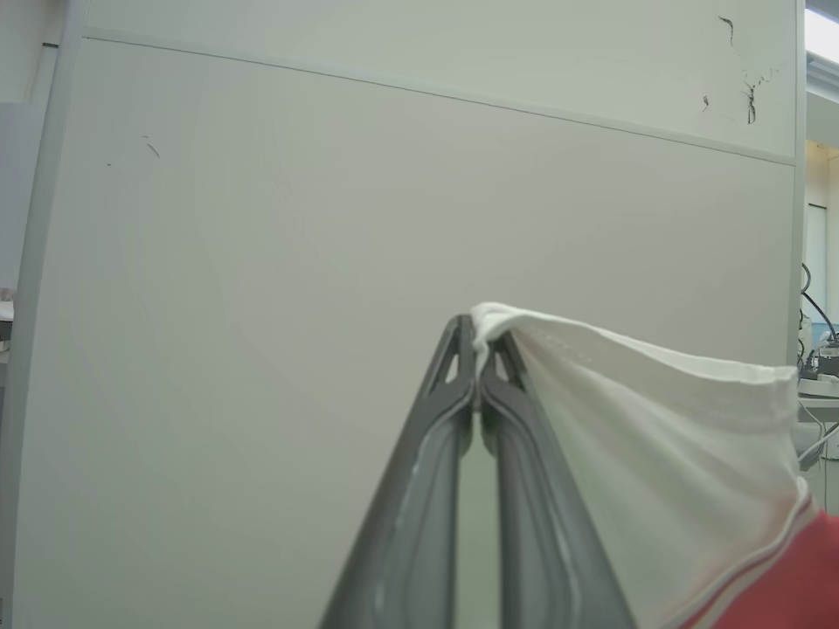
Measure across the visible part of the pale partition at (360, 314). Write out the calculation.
Physical size ≈ 124.9 cm
Edges: (38, 314), (790, 314)
Size in the image = 790 − 38 = 752 px
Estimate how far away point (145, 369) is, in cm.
57.2
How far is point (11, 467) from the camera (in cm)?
53.5
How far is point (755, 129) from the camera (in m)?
0.830
